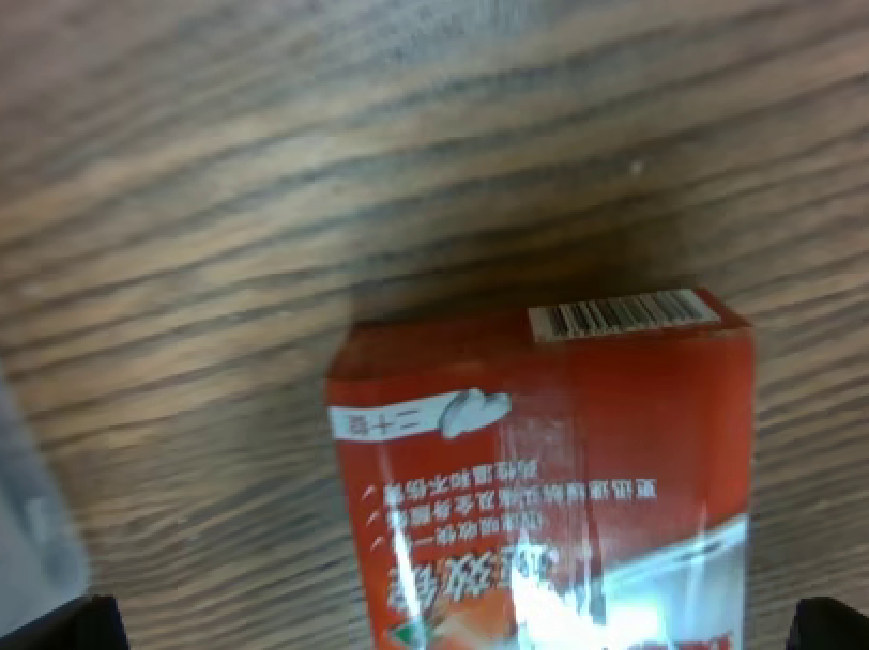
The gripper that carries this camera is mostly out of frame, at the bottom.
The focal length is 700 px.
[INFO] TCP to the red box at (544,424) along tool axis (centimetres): 3.0
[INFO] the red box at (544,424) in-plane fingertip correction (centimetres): 1.6 to the right, 1.7 up
